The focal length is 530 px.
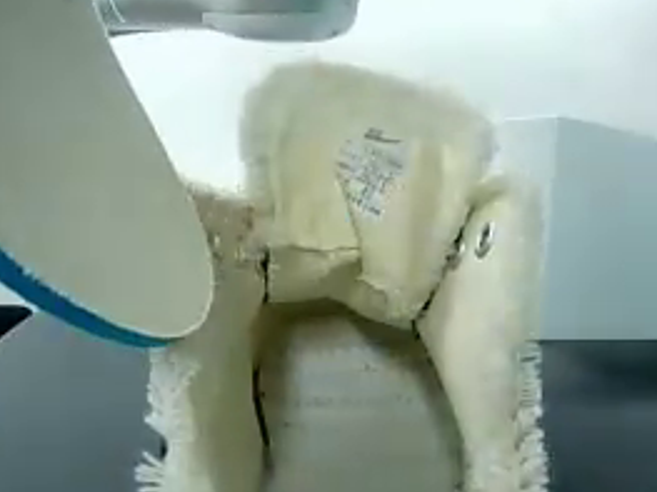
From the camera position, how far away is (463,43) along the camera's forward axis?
1467 millimetres

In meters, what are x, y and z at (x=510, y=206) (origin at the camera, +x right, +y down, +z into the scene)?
(0.045, -0.011, 0.126)

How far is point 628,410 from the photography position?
21.6 cm

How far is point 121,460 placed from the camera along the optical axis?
173mm

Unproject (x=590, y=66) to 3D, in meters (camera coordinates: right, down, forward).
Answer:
(0.796, -0.614, 1.453)

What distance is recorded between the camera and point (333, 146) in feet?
0.608

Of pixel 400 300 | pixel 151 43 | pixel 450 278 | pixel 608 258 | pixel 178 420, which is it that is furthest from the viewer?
pixel 151 43

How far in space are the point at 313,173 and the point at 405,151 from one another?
34 mm

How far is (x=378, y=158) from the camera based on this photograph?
18.0 centimetres

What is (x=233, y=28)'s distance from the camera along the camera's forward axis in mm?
361

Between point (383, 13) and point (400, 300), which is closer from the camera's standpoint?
point (400, 300)

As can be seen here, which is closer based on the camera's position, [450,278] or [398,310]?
[450,278]

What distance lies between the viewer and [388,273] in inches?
7.14

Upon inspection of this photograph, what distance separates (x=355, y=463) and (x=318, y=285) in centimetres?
7.0

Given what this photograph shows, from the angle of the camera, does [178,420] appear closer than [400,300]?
Yes

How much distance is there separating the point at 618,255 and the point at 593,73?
4.705 ft

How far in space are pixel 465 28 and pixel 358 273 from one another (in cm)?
149.1

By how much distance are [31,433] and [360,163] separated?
0.174 meters

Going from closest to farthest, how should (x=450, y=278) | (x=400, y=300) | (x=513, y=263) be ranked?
(x=513, y=263) < (x=450, y=278) < (x=400, y=300)

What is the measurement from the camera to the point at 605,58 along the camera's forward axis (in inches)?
56.88

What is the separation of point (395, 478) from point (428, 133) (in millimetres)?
110

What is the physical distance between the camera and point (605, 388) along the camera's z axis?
0.243 m

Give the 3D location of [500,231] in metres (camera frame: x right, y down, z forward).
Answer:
(0.041, -0.005, 0.124)
